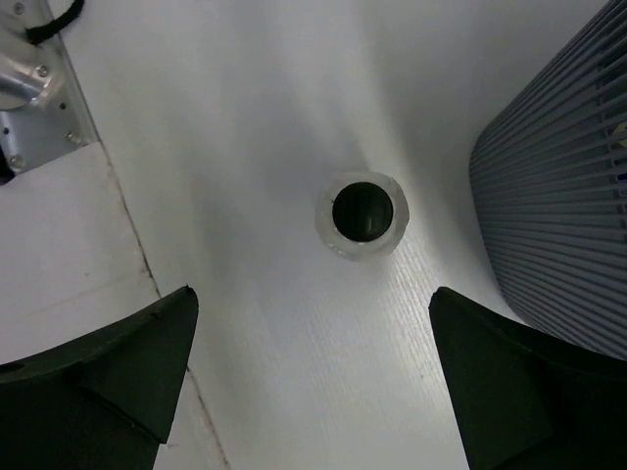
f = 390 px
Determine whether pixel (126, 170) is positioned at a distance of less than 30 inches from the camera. Yep.
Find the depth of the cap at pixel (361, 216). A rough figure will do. About 7 inches.
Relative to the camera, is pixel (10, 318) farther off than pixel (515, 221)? Yep.
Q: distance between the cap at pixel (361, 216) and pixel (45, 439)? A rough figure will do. About 6 inches.
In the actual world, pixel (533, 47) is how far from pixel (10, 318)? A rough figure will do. About 21 inches.
